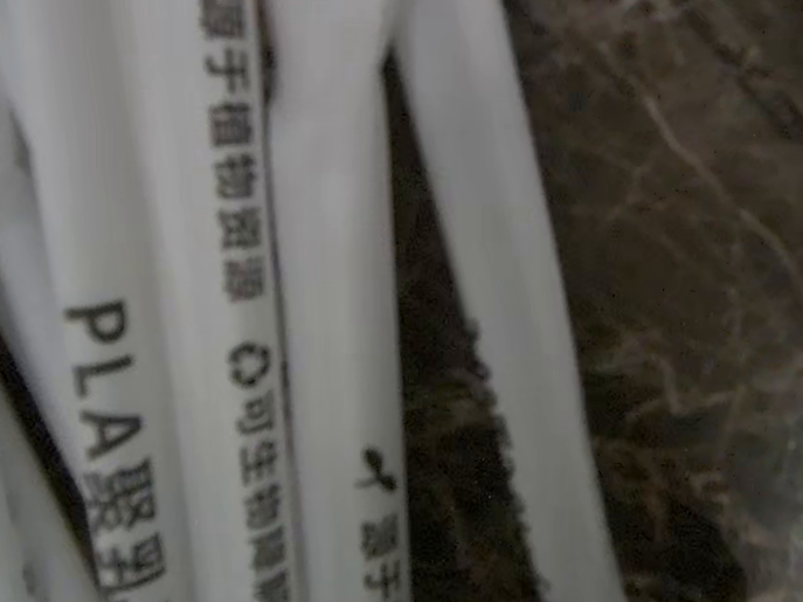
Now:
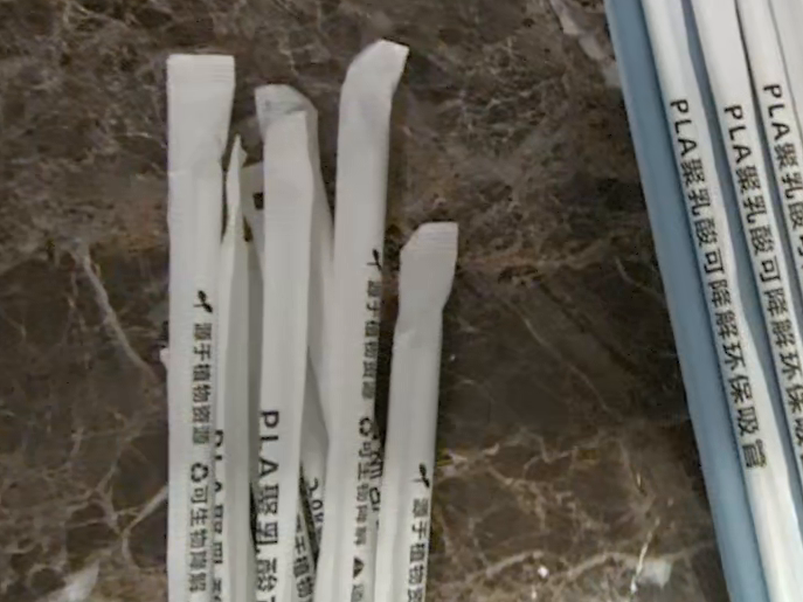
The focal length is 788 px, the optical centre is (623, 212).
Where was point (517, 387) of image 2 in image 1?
[618, 250]
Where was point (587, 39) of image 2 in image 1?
out of view
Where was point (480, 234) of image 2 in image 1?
out of view
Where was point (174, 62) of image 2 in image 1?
out of view
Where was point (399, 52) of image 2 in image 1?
out of view
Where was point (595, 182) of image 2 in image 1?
out of view
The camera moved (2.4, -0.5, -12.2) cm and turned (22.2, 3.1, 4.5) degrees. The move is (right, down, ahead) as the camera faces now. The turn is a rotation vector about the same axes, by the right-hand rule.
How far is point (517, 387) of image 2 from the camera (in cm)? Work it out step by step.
Same point in image 1: (618, 250)
Lens distortion: small, but non-square pixels can throw off triangulation
Estimated depth ~ 20.1 cm
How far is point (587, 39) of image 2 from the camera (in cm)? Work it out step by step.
Same point in image 1: out of view, so can't triangulate
Estimated depth ~ 22.1 cm
